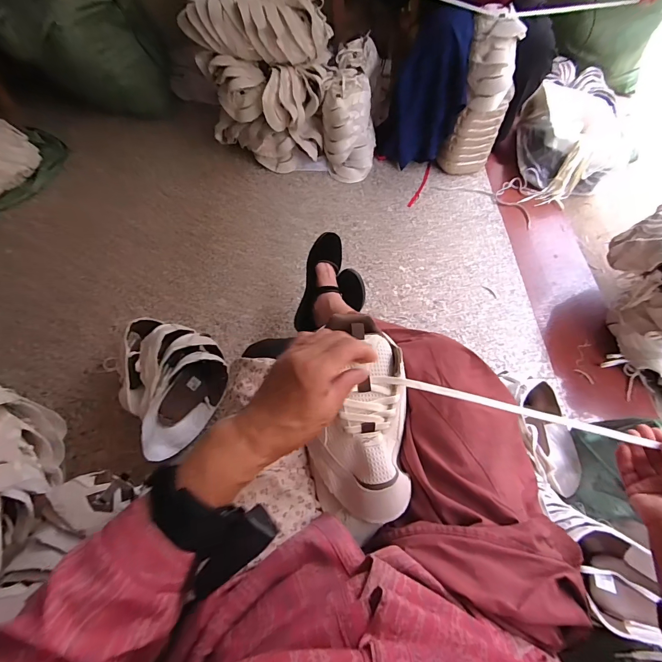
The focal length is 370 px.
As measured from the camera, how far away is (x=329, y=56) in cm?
125.6

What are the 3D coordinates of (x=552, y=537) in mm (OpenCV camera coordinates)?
(257, 237, 421)

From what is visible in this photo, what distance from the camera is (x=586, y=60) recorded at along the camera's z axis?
1.575m

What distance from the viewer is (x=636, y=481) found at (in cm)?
42.4

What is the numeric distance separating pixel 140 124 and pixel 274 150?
62.3cm

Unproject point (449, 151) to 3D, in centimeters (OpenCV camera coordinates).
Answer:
(40.8, -61.8, 121.4)

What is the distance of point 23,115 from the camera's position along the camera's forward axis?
1.464m

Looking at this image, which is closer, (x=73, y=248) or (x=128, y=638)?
(x=128, y=638)

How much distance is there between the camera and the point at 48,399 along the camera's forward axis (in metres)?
0.867

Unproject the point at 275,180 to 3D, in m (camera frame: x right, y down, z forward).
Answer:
(-0.191, -0.530, 1.273)

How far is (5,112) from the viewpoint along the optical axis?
1455mm

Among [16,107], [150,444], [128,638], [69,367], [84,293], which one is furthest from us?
[16,107]

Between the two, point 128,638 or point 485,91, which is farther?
point 485,91

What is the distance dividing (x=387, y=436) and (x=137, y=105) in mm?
1638

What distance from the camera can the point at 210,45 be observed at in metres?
1.112

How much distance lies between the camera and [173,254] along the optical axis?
1096 mm

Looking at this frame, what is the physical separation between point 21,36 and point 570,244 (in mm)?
1808

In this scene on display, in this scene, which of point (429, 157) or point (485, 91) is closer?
point (485, 91)

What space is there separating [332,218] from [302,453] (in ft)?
2.953

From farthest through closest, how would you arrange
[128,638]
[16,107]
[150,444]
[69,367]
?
[16,107] → [69,367] → [150,444] → [128,638]

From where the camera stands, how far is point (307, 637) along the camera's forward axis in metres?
0.268

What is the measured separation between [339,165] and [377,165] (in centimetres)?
15.7

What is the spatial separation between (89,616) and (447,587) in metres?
0.277
